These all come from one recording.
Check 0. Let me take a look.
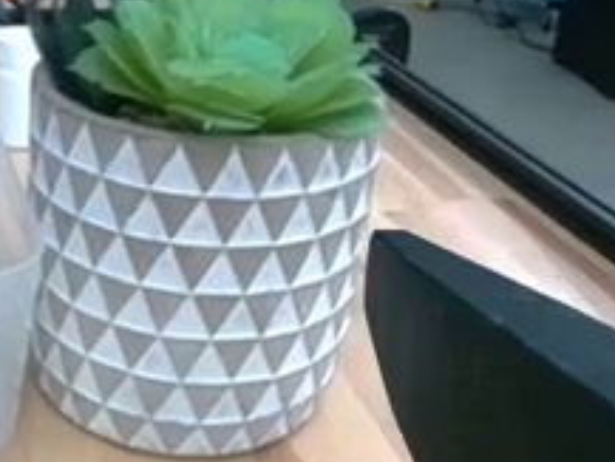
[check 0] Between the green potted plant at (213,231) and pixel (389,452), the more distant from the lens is pixel (389,452).
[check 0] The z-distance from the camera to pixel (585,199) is 571 mm.
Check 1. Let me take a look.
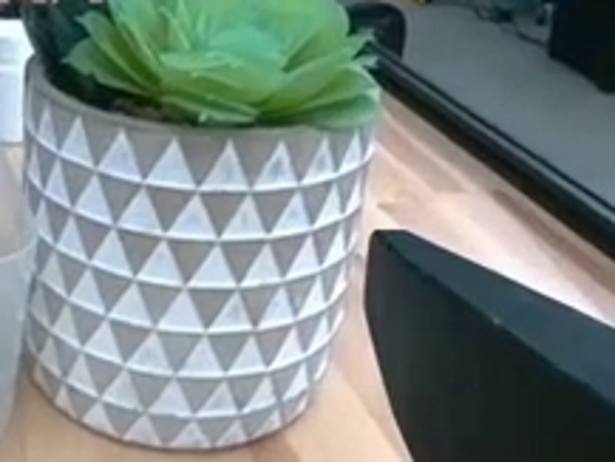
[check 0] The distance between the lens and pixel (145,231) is 304 mm.
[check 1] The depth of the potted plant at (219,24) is 309 mm.
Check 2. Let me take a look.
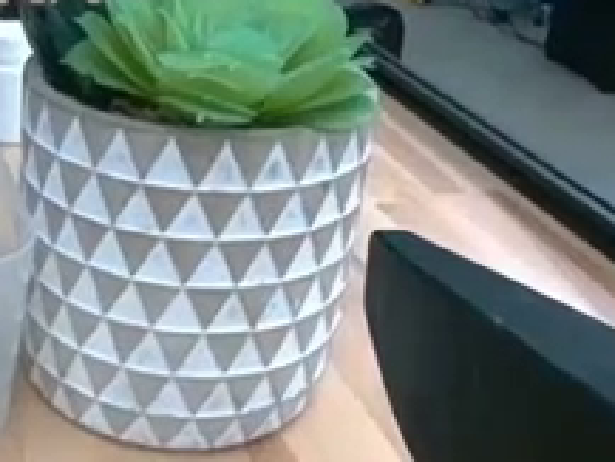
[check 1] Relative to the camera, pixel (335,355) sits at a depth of 421 mm.
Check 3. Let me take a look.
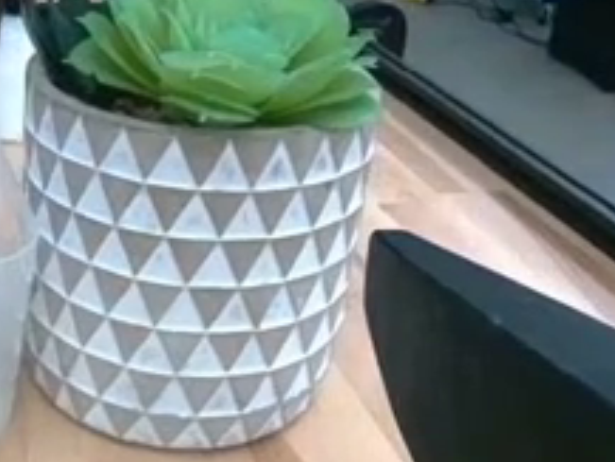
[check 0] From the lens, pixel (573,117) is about 3466 mm away.
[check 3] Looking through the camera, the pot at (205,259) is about 310 mm away.
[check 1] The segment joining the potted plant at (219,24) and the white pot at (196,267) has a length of 82 mm.
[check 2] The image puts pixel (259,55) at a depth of 297 mm.
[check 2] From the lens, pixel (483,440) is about 91 mm away.
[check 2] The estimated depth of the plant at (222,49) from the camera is 296 mm.
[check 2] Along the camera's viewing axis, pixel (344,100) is 310 mm out.
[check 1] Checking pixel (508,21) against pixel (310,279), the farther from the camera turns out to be pixel (508,21).
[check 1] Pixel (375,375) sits 411 mm from the camera.
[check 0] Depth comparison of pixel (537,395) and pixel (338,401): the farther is pixel (338,401).
